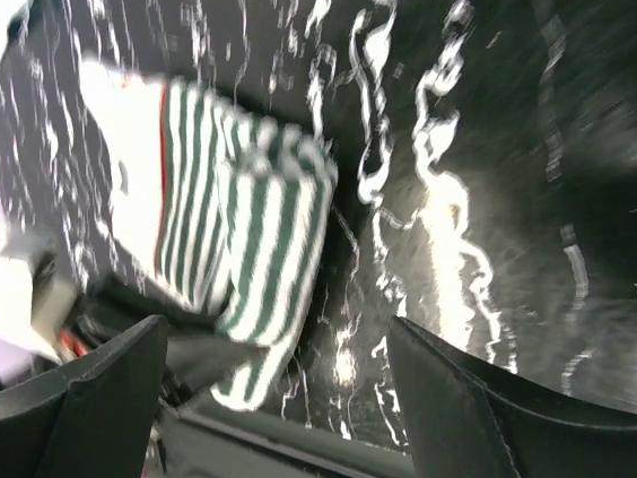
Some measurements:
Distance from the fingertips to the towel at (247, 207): 11.9 centimeters.
